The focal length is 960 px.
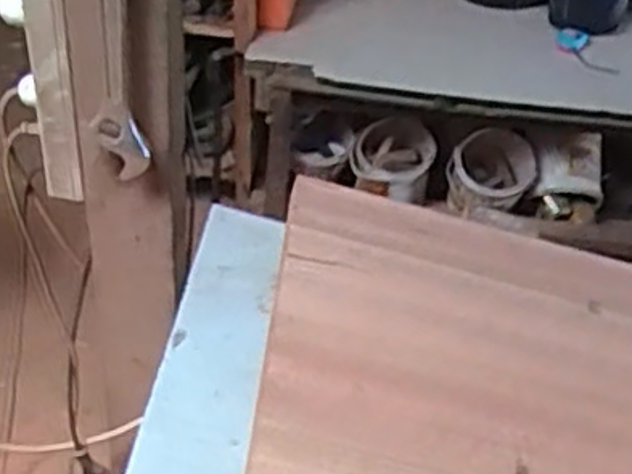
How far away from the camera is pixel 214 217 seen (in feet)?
2.926

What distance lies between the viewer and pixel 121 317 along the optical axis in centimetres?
109.0

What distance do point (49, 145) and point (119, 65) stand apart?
12.2 cm

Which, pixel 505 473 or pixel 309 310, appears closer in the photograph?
pixel 505 473

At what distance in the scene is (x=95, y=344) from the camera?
112.6cm

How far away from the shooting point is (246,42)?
207.6cm

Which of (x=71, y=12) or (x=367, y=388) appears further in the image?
(x=71, y=12)

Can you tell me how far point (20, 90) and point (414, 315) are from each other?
0.459 meters

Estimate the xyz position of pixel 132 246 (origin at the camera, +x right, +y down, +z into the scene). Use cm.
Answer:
(-19.5, 1.1, 101.0)

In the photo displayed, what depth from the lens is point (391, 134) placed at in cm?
223.2

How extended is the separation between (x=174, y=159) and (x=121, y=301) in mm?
206

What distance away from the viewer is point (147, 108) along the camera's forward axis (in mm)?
923

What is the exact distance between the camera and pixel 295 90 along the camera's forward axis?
2025mm

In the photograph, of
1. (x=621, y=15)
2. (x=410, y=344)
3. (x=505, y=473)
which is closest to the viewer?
(x=505, y=473)

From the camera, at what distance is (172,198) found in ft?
3.152

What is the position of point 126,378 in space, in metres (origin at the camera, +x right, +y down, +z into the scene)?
(-0.230, 0.171, 1.149)

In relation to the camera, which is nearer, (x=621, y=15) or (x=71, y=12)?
(x=71, y=12)

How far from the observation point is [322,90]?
79.04 inches

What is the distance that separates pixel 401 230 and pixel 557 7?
4.710 ft

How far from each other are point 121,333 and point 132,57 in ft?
1.176

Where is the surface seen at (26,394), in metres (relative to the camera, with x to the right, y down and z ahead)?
(-0.601, 0.327, 1.961)

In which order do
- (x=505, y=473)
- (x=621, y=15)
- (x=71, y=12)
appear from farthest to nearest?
(x=621, y=15)
(x=71, y=12)
(x=505, y=473)

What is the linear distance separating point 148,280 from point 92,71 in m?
0.242
